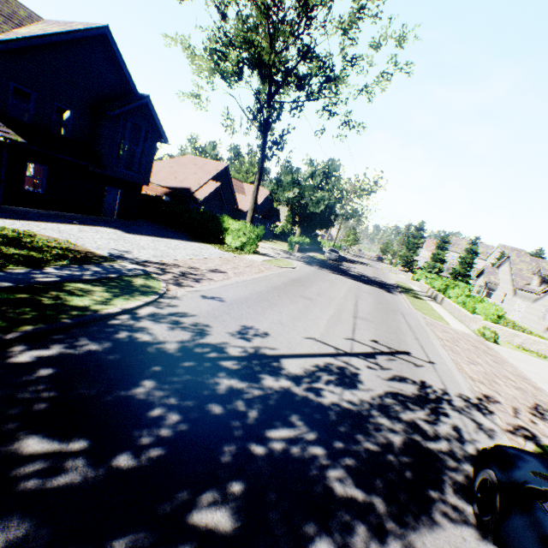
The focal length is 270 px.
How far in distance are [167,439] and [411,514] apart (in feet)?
11.1

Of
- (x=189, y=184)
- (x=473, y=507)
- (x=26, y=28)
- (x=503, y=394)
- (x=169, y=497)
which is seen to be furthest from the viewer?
(x=189, y=184)

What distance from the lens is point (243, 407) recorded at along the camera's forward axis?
471 cm

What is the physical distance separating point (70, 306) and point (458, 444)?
8.60 metres

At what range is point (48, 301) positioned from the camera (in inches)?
240

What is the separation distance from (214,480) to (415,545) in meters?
2.50

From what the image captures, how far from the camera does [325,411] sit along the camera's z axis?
522 centimetres

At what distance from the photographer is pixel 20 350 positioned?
14.9 ft

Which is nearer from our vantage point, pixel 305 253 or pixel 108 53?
pixel 108 53

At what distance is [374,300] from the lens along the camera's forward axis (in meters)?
18.1

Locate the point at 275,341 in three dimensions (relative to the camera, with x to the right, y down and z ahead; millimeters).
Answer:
(36, 1868, 7613)

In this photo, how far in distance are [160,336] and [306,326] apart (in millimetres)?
4921

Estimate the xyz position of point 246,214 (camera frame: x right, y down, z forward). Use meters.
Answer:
(-3.91, -8.37, 38.53)

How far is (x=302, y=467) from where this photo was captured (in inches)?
151

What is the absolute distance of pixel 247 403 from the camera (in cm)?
482

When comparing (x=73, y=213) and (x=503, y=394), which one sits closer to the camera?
(x=503, y=394)

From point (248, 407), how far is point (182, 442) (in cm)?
131

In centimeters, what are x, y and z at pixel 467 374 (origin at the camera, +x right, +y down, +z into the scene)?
(655, 340, 926)

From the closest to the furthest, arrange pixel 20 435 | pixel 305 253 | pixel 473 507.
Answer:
pixel 20 435 < pixel 473 507 < pixel 305 253

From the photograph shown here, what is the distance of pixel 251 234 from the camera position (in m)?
22.1

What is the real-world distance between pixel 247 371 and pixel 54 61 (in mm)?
19681

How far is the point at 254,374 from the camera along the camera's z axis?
5.76 meters

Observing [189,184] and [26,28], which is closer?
[26,28]
